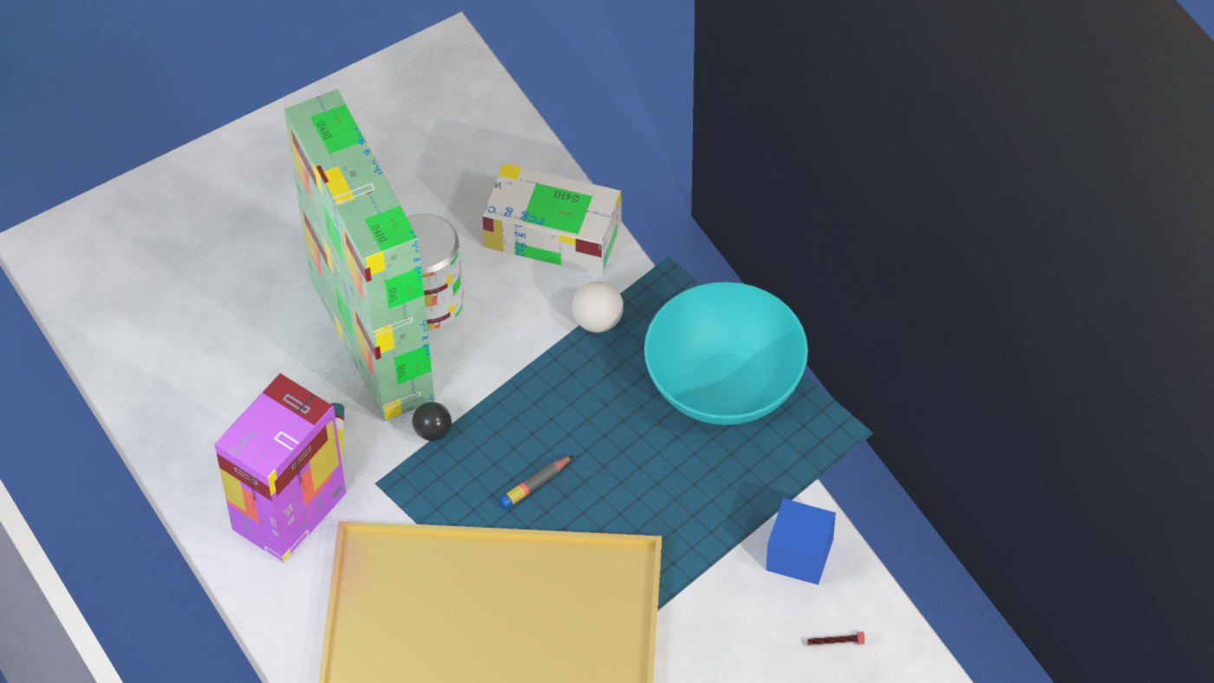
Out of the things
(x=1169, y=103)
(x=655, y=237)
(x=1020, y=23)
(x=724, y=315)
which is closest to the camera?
(x=1169, y=103)

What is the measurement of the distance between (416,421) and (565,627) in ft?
0.873

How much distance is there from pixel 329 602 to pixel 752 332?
0.519 meters

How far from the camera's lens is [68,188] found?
4328mm

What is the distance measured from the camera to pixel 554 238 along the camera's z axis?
3.448 metres

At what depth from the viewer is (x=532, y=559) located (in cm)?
328.9

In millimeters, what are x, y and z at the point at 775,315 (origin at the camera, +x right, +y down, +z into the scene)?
(171, -26, 3397)

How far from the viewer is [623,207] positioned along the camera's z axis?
14.113 ft

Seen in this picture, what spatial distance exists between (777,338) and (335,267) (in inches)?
17.96

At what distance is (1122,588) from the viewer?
3.609m

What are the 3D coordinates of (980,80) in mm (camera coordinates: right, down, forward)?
(372, -260, 3337)

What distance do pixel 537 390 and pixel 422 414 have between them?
0.130 metres

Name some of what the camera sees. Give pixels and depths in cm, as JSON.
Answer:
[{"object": "marker", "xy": [532, 483], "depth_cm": 332.6}, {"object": "bolt", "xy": [838, 639], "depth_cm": 322.9}]

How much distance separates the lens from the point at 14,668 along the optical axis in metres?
3.777

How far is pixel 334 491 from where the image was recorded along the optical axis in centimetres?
330.9

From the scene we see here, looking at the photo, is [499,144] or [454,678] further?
[499,144]

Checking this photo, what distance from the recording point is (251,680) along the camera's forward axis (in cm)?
393.0
